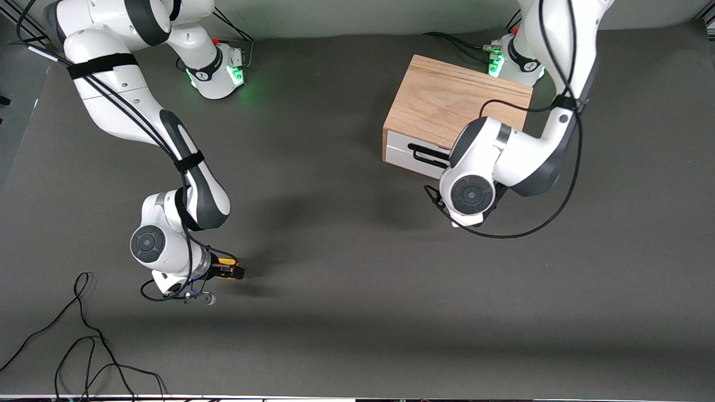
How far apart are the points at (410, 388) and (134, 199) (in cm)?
99.2
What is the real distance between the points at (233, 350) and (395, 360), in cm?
43.4
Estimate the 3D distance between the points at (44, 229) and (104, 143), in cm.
32.3
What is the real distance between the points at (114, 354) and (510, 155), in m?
1.10
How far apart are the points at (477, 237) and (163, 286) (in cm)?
82.1
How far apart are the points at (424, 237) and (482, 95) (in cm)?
42.2
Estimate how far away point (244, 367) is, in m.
0.97
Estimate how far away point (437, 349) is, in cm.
96.0
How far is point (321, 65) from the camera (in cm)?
128.4
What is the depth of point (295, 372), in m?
0.96
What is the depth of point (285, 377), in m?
0.95
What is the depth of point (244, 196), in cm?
113.4
